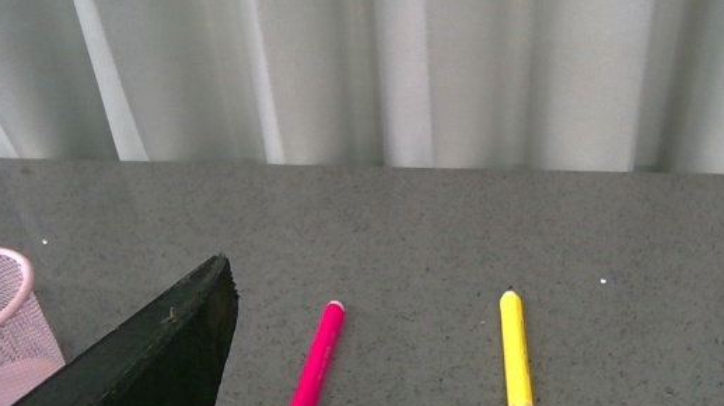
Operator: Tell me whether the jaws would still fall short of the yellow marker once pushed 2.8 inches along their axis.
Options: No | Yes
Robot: Yes
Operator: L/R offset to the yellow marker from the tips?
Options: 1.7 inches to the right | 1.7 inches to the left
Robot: 1.7 inches to the right
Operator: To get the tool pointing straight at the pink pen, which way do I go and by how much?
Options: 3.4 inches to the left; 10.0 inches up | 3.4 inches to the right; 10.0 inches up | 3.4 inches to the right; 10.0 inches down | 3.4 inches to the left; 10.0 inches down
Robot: 3.4 inches to the left; 10.0 inches down
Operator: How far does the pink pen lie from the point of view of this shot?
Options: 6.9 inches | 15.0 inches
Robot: 15.0 inches
